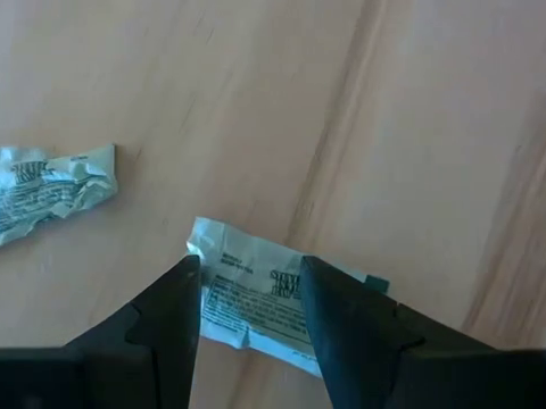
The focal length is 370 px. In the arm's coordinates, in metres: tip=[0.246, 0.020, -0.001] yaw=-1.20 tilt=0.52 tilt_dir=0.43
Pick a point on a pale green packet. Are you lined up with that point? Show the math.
Pale green packet: at (24, 189)
Spot straight below the gripper: (252, 272)
Offset right in the picture ≈ -0.069 m
Offset up in the picture ≈ 0.025 m
Picture right, in the arm's axes = (cos(yaw), sin(yaw)) = (cos(-1.20), sin(-1.20)) = (0.362, -0.932)
Picture up, in the arm's axes = (-sin(yaw), cos(yaw)) = (0.932, 0.362)
Move = offset right · picture right + offset up · picture up = -0.069 · (0.362, -0.932) + 0.025 · (0.932, 0.362) = (-0.002, 0.073) m
Target = tip + move = (0.246, 0.020) + (-0.002, 0.073) = (0.244, 0.093) m
Distance to move = √((-0.002)² + 0.073²) = 0.073 m
Lined up (within 0.02 m)? 0.073 ≥ 0.02, so no
